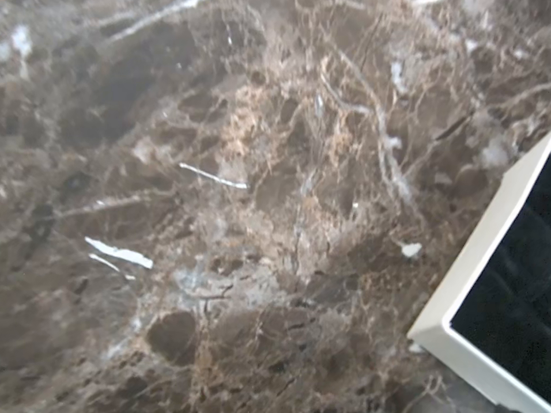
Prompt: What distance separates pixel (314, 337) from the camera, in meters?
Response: 0.128 m

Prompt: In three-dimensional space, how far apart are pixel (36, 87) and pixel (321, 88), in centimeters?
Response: 11.9 cm

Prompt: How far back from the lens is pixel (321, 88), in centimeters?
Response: 16.3 cm

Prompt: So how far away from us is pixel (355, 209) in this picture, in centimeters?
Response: 14.3 cm

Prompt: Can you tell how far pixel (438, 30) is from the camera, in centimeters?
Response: 17.2 cm

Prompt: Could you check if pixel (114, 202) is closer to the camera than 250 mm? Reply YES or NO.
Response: YES

